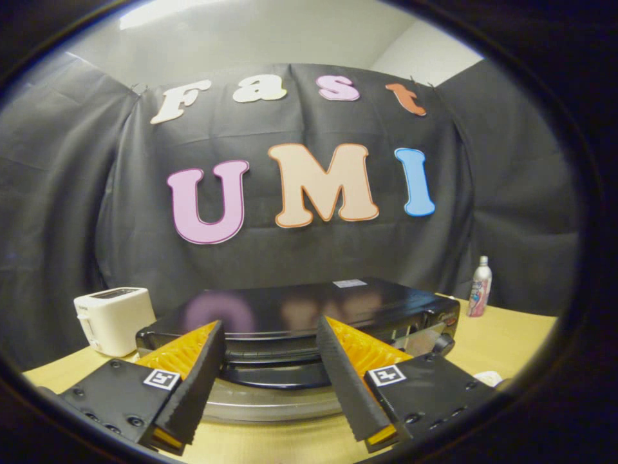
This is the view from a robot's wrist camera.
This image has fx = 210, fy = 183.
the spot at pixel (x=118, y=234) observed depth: 22 in
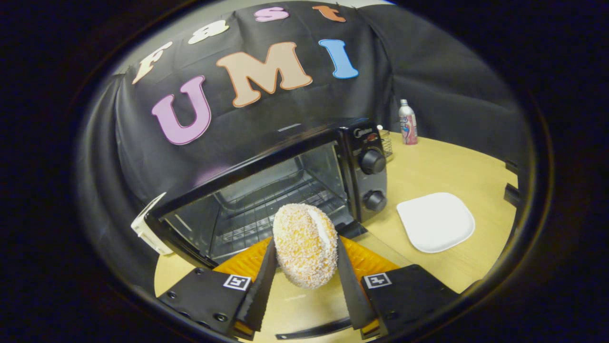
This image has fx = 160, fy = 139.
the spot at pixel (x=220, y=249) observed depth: 8 in
